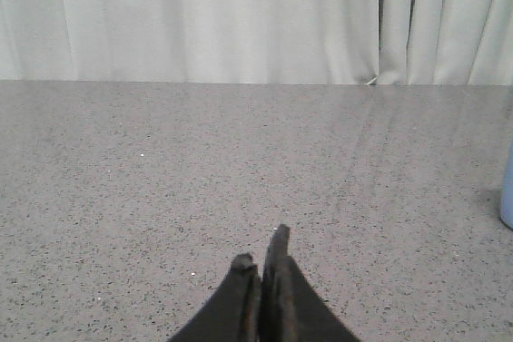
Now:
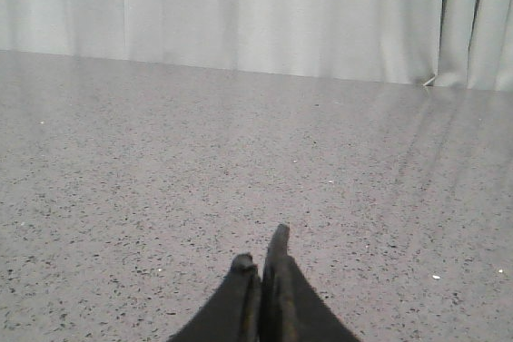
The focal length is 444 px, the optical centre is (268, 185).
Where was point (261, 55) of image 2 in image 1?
[210, 66]
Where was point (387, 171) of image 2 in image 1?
[325, 206]
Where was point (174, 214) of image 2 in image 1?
[135, 285]
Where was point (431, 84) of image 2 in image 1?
[374, 83]
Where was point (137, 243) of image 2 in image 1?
[104, 324]
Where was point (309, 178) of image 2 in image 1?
[255, 223]
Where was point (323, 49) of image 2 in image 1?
[270, 56]
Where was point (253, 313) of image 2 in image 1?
on the gripper
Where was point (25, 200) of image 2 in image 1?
out of view
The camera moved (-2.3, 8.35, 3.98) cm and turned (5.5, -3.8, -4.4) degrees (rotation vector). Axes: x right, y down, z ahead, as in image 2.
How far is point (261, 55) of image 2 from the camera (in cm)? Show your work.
Same point in image 1: (210, 66)
Lens distortion: small
With the camera's turn undone = (210, 66) rotated by (-5.5, 3.8, 4.4) degrees = (248, 108)
Disparity in y = 108 − 55 = 53 px
Pixels from centre = 108 − 185 = -77 px
Depth = (focal length × move down − pixels from centre × move ahead) / disparity = (444 × 8.35 − (-77) × 3.98) / 53 = (3707.4 − (-306.46)) / 53 = 4013.86 / 53 = 75.7 cm
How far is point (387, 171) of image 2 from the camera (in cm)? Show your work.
Same point in image 1: (325, 206)
Lens distortion: small
With the camera's turn undone = (325, 206) rotated by (-5.5, 3.8, 4.4) degrees = (352, 255)
Disparity in y = 255 − 171 = 84 px
Pixels from centre = 255 − 185 = 70 px
Depth = (focal length × move down − pixels from centre × move ahead) / disparity = (444 × 8.35 − 70 × 3.98) / 84 = (3707.4 − 278.6) / 84 = 3428.8 / 84 = 40.8 cm
